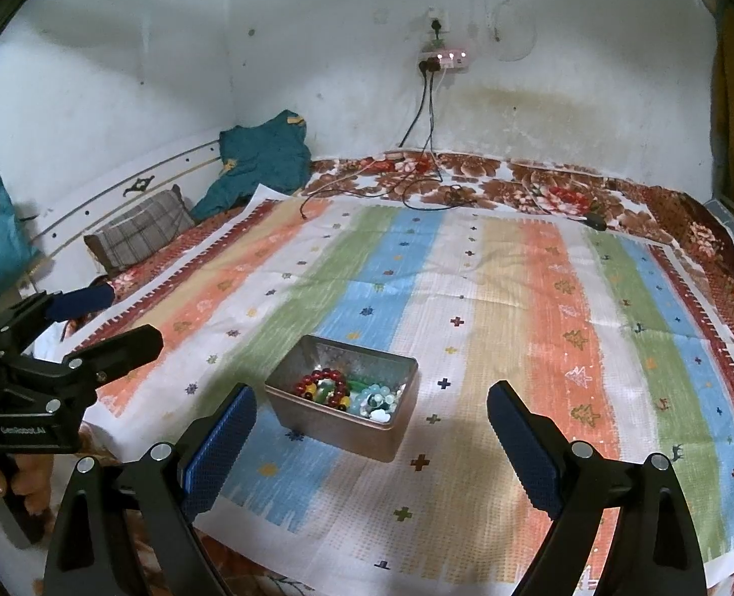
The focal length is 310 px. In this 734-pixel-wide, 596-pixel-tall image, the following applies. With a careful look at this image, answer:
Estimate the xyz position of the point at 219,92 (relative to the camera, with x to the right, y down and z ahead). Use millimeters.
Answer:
(-687, -951, 1083)

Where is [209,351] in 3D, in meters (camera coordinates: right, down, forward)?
(-0.245, 0.082, 0.435)

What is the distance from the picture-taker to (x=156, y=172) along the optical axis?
2.998ft

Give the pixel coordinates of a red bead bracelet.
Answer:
[322,382]

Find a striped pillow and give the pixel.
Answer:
(141, 228)

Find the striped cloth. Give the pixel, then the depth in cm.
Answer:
[529, 329], 41.2 cm

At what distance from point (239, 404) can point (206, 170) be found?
1.35m

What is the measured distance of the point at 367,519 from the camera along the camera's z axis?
8.80 inches

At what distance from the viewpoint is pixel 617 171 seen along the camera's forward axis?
30.69 inches

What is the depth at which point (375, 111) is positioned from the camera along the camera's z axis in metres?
1.03

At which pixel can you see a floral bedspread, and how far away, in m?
(529,178), 0.858 m

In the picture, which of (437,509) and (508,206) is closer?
(437,509)

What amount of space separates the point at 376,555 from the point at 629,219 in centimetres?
102.4

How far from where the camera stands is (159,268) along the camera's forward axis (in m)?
0.71

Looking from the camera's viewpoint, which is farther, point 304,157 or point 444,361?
point 304,157

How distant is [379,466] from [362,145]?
1160 mm

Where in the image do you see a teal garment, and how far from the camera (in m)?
(262, 158), 1.046 m

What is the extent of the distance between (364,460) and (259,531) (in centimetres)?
13.0

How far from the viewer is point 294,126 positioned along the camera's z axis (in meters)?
1.14

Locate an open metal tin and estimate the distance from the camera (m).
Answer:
[297,410], 0.291 m

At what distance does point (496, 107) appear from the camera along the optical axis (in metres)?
0.86

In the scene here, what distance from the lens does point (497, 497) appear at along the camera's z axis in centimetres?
23.0

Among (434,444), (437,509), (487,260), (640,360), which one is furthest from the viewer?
(487,260)
